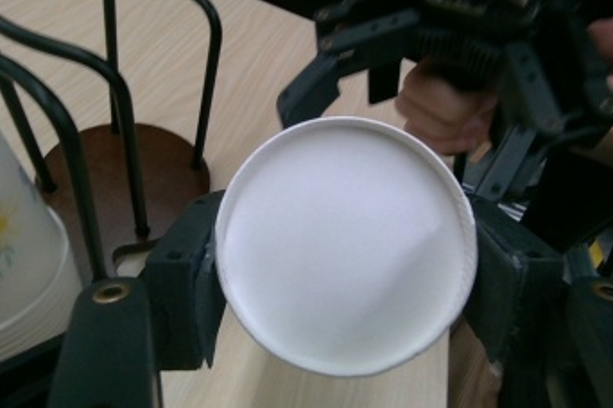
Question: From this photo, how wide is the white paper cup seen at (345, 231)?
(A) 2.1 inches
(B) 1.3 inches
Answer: (A) 2.1 inches

